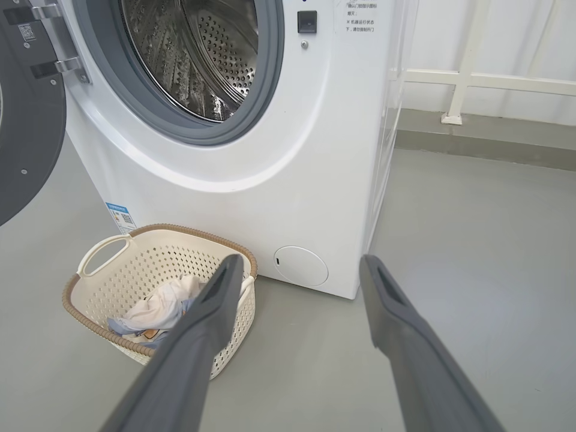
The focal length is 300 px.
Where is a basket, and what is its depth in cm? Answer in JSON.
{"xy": [168, 251], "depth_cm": 59.6}
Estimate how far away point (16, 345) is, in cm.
53.2
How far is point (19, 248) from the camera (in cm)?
74.5
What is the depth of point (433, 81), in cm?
100.6
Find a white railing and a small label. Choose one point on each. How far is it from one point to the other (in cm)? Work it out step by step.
White railing: at (464, 78), depth ≈ 96.5 cm
Small label: at (360, 27), depth ≈ 28.9 cm
Difference in the image plane ≈ 56.4 cm
Depth difference = 96.5 − 28.9 = 67.6 cm
Distance = √(difference in the image plane² + depth difference²) = √(56.4² + 67.6²) = 88.0 cm
